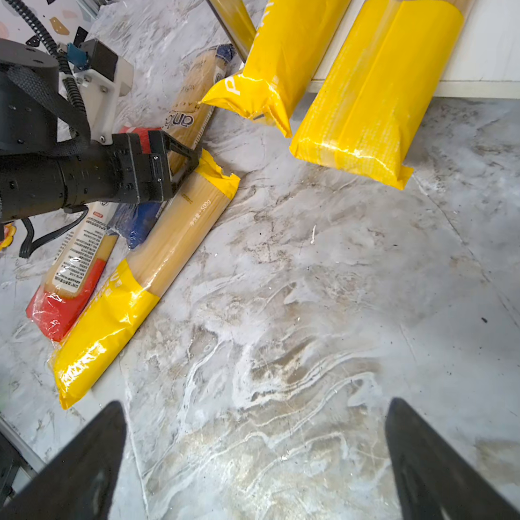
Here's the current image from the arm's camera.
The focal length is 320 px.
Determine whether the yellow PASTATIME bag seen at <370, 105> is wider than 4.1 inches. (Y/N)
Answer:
N.
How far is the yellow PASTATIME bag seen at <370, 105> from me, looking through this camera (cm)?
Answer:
Estimated at 22.2 centimetres.
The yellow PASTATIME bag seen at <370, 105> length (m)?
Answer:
It's 0.129 metres long.
